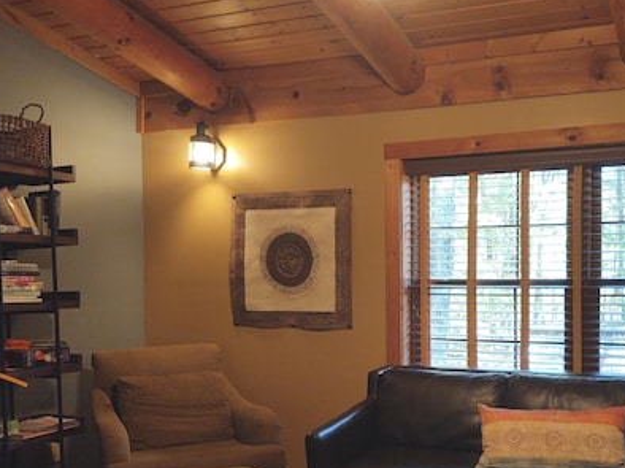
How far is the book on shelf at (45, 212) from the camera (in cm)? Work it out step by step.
Opposite edges: (43, 190), (43, 234)
Real size ≈ 22.3 cm
Size in pixels = 234 - 190 = 44 px
Focal length ≈ 700 px
Distance = focal length × real size / size in pixels = 700 × 22.3 / 44 = 354.8 cm
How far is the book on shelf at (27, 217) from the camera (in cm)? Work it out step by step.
Opposite edges: (16, 194), (35, 234)
Real size ≈ 21.7 cm
Size in pixels = √((35 - 16)² + (234 - 194)²) = 44 px
Distance = focal length × real size / size in pixels = 700 × 21.7 / 44 = 345.2 cm
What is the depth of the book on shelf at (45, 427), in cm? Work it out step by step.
Opposite edges: (9, 433), (80, 420)
Real size ≈ 36.3 cm
Size in pixels = √((80 - 9)² + (433 - 420)²) = 72 px
Distance = focal length × real size / size in pixels = 700 × 36.3 / 72 = 352.9 cm
